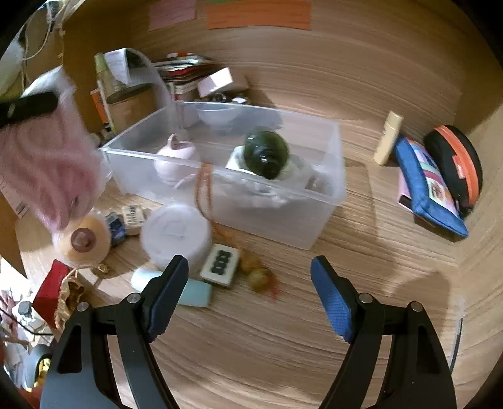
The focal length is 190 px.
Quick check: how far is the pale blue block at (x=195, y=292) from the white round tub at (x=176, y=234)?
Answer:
5.1cm
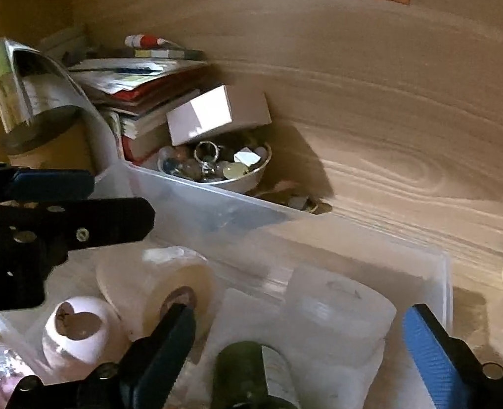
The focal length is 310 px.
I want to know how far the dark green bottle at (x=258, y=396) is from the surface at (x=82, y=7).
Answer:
51.8cm
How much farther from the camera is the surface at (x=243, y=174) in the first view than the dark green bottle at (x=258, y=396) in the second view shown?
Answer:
3.9cm
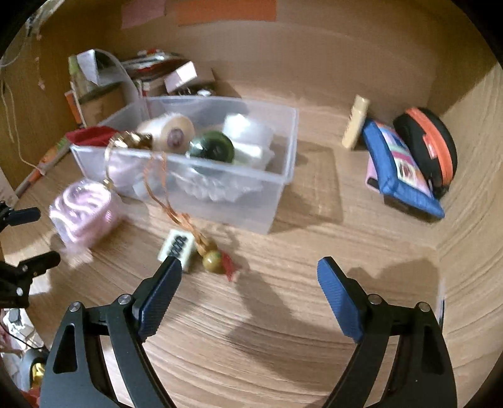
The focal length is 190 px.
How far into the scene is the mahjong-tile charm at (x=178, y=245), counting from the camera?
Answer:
15.4cm
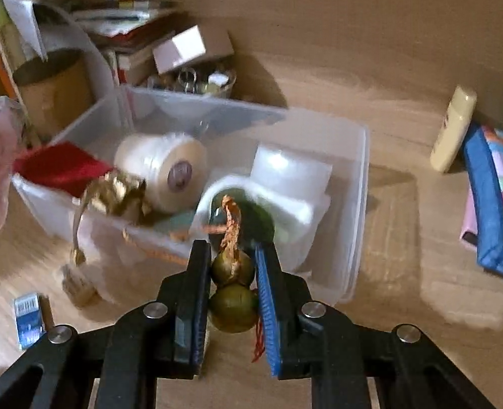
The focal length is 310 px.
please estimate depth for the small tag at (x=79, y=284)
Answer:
21.2cm
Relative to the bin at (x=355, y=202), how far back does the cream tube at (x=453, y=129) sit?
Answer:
7.4cm
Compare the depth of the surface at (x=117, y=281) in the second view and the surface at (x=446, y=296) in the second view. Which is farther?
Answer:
the surface at (x=117, y=281) in the second view
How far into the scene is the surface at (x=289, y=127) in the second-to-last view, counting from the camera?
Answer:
24.7cm
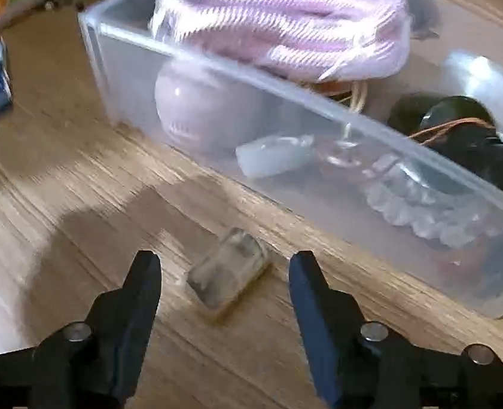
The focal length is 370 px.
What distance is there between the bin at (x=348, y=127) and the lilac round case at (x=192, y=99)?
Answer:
7.3cm
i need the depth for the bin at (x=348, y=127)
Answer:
12.0cm
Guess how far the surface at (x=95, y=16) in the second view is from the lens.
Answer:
34.0cm
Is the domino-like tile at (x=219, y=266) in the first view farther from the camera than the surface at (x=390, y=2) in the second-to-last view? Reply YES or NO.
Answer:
NO
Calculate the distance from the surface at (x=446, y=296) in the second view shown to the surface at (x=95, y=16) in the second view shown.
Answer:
51.0cm
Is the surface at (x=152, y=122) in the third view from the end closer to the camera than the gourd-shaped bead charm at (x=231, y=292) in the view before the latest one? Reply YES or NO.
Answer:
NO
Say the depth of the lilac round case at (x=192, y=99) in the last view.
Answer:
15.8cm
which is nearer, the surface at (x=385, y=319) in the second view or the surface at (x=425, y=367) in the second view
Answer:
the surface at (x=425, y=367) in the second view
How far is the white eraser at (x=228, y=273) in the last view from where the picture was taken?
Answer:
15.9cm
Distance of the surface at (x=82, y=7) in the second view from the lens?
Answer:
34.1cm
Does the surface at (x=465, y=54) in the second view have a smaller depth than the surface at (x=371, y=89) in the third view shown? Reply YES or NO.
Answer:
YES
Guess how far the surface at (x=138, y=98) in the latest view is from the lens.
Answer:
18.1cm
